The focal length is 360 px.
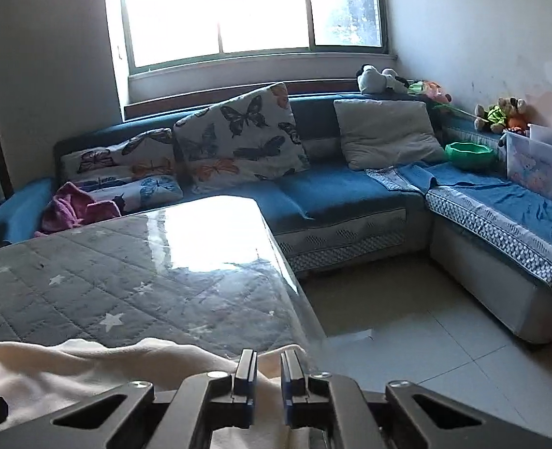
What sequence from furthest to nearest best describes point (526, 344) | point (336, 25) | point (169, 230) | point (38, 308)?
point (336, 25) → point (526, 344) → point (169, 230) → point (38, 308)

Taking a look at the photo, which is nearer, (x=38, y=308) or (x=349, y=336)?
(x=38, y=308)

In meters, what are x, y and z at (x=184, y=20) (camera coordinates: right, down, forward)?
(-0.645, -1.520, 2.284)

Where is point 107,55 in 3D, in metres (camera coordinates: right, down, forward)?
(-0.899, -0.952, 1.655)

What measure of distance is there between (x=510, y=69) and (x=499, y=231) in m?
1.17

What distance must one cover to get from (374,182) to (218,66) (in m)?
1.47

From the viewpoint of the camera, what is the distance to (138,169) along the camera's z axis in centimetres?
166.2

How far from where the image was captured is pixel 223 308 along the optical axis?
305mm

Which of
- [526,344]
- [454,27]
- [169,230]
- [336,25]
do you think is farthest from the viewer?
[336,25]

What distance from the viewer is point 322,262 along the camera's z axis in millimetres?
1455

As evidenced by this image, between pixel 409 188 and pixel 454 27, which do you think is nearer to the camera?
pixel 409 188

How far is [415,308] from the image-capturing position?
1.28 meters

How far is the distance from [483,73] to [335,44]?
122.6 cm

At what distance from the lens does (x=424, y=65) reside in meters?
2.32

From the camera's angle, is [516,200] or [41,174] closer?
[516,200]

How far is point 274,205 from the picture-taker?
145.0 centimetres

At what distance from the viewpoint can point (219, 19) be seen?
2.34m

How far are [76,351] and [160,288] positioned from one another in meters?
0.13

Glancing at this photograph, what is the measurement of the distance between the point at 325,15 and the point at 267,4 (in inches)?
18.27

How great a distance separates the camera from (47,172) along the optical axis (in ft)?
5.70

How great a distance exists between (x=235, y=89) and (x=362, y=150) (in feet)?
2.90

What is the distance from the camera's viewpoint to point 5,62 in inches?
56.68

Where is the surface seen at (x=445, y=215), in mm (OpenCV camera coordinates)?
(682, -54, 1337)
